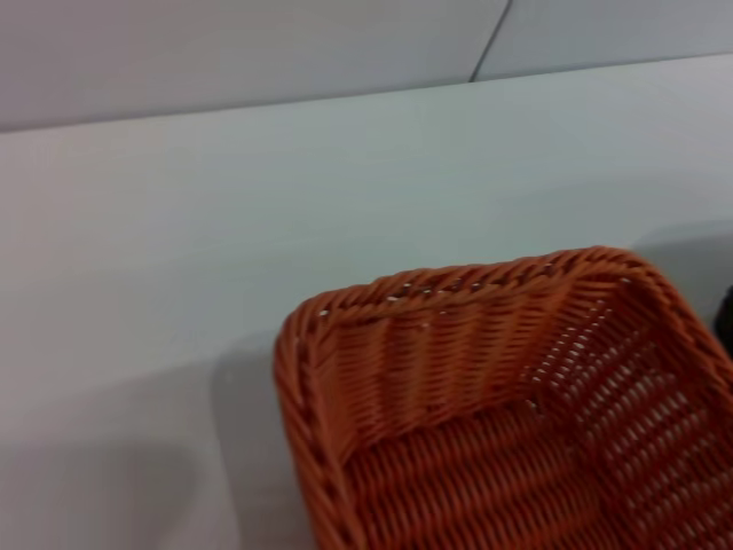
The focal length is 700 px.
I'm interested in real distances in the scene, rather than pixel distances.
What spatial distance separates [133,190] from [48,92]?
70 mm

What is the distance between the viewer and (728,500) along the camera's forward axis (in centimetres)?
30.3

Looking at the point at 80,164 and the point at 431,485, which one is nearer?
the point at 431,485

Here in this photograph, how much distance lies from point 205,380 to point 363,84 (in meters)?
0.255

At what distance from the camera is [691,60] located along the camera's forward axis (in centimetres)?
65.2

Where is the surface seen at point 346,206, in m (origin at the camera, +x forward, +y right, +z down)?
(0.428, -0.008, -0.044)

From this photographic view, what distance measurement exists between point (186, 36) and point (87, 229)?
12.3 centimetres

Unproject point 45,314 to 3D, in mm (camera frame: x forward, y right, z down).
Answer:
(335, -149, 17)

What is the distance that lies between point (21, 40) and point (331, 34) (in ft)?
0.586

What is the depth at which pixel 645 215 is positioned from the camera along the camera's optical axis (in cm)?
50.0

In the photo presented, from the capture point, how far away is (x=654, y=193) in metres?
0.518

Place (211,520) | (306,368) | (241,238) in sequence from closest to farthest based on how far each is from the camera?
(306,368) < (211,520) < (241,238)

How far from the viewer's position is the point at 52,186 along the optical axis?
379 millimetres

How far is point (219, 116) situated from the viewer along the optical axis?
0.445m

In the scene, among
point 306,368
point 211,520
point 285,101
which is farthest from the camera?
point 285,101

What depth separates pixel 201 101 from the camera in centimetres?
44.1

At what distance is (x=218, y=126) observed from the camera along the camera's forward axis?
1.440 ft

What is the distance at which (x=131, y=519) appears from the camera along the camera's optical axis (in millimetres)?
292

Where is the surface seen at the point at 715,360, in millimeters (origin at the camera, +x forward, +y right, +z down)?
(307, 155, 36)

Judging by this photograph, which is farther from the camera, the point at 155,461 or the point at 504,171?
the point at 504,171

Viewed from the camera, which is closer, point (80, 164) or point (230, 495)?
point (230, 495)

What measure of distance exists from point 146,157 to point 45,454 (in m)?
0.182

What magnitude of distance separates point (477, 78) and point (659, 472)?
0.333m
